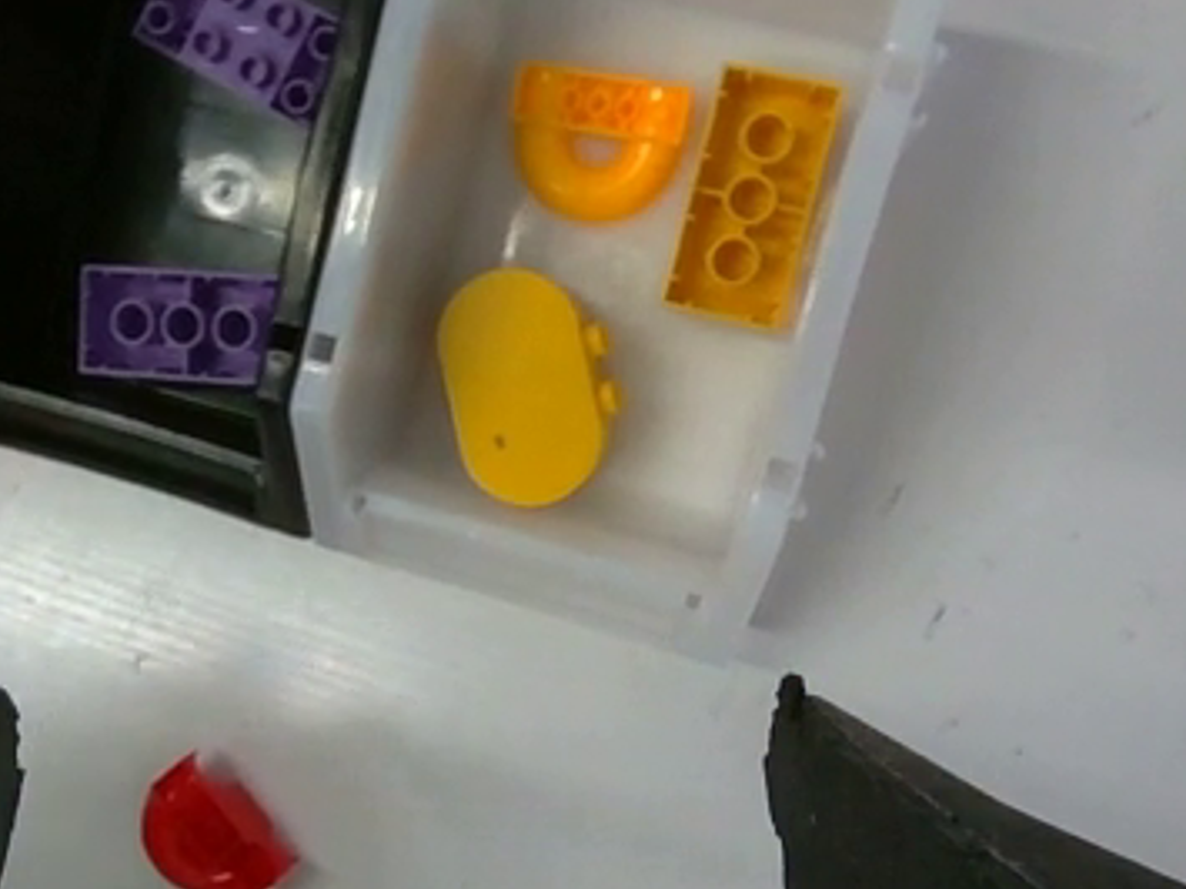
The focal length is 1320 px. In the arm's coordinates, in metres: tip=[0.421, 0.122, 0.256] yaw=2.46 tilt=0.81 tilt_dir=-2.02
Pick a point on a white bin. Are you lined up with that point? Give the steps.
White bin: at (850, 1)
Spot straight below the gripper: (608, 563)
Offset right in the image ≈ 0.058 m
Offset up in the image ≈ 0.138 m
Image right, in the arm's axes = (cos(yaw), sin(yaw)) = (cos(2.46), sin(2.46)) = (-0.777, 0.630)
Image up, in the arm's axes = (-sin(yaw), cos(yaw)) = (-0.630, -0.777)
Move = offset right * image right + offset up * image up = 0.058 * (-0.777, 0.630) + 0.138 * (-0.630, -0.777) = (-0.132, -0.071) m
Target = tip + move = (0.421, 0.122) + (-0.132, -0.071) = (0.289, 0.051) m
Length of the move = sqrt((-0.132)^2 + (-0.071)^2) = 0.150 m
Lined up (within 0.02 m)? 0.150 >= 0.02, so no
